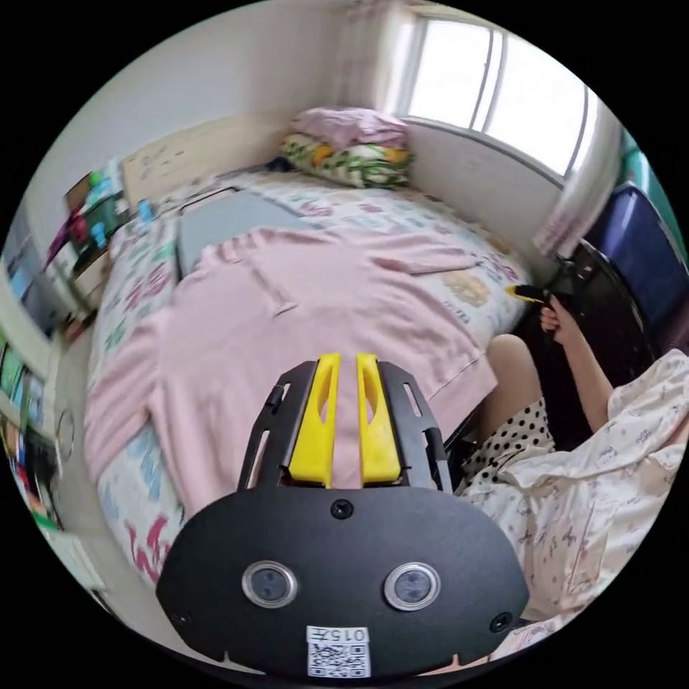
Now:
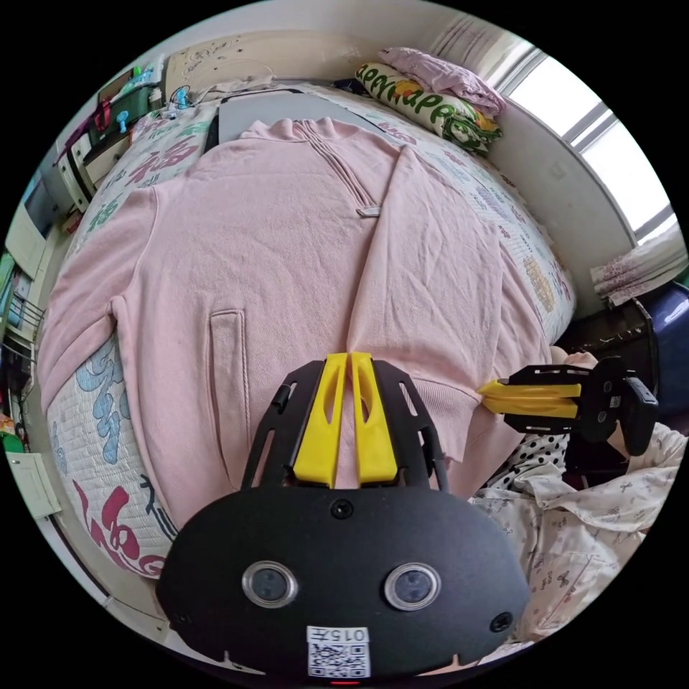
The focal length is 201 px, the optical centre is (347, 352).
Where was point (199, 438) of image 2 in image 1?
[212, 473]
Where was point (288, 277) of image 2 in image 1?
[242, 378]
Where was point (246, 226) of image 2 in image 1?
[214, 351]
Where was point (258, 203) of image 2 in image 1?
[217, 332]
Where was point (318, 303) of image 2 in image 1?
[259, 388]
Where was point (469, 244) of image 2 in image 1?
[366, 302]
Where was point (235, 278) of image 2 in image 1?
[215, 385]
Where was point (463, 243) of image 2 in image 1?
[360, 304]
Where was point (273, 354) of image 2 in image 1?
[241, 421]
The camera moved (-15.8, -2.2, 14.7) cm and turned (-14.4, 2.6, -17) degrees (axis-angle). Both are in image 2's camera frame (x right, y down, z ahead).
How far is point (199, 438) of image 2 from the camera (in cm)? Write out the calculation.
Same point in image 1: (212, 473)
Lens distortion: too large to triangulate
Depth by eye ~ 16.3 cm
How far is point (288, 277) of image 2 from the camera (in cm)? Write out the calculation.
Same point in image 1: (242, 378)
Lens distortion: too large to triangulate
Depth by eye ~ 21.6 cm
